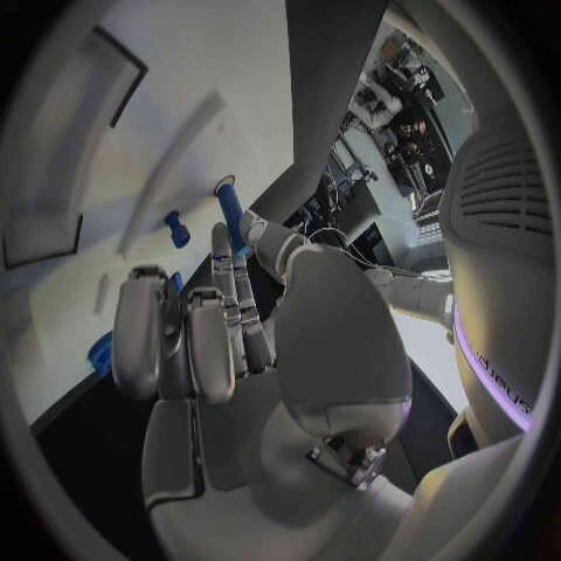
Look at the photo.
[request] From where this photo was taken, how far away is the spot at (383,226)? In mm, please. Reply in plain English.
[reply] The estimated depth of the spot at (383,226) from the camera is 2468 millimetres.
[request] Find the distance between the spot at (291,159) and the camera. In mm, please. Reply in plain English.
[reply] The distance between the lens and the spot at (291,159) is 198 millimetres.
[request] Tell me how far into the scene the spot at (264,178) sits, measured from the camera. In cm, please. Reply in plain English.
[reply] Along the camera's viewing axis, the spot at (264,178) is 18.6 centimetres out.
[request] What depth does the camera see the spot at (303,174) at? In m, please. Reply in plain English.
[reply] The estimated depth of the spot at (303,174) from the camera is 0.299 metres.
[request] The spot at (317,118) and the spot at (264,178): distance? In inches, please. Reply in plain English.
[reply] A straight line from the spot at (317,118) to the spot at (264,178) would be 3.6 inches long.
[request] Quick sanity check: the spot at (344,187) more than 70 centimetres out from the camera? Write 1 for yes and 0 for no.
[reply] 1
